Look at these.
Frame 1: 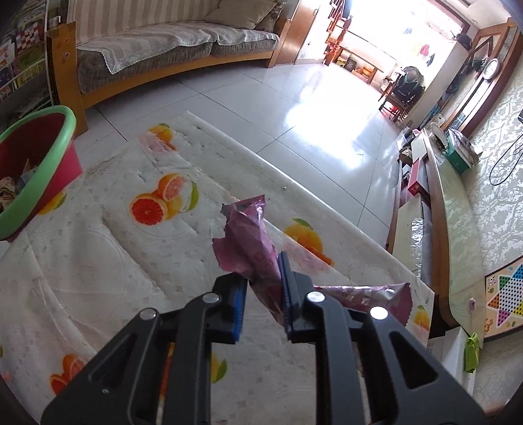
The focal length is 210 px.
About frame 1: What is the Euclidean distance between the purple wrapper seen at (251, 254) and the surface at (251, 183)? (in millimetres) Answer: The direct distance between the purple wrapper seen at (251, 254) and the surface at (251, 183) works out to 163 mm.
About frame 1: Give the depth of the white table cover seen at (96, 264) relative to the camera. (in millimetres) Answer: The image puts the white table cover seen at (96, 264) at a depth of 147 mm.
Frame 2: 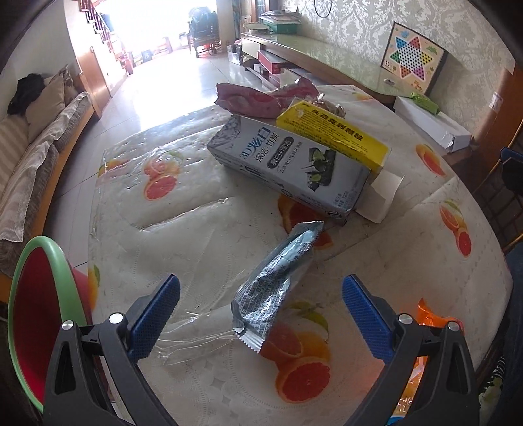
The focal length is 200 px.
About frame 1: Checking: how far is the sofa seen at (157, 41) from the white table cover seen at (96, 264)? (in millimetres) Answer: The estimated distance from the white table cover seen at (96, 264) to the sofa seen at (157, 41) is 1105 mm.
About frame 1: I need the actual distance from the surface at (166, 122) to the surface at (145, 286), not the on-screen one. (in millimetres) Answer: The surface at (166, 122) and the surface at (145, 286) are 235 mm apart.
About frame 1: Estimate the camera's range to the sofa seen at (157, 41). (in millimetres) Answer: The camera sees the sofa seen at (157, 41) at a depth of 671 mm.
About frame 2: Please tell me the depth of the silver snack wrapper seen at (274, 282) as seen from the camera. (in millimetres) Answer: The estimated depth of the silver snack wrapper seen at (274, 282) from the camera is 125 mm.
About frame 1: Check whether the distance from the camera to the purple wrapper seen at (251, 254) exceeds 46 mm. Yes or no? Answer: yes
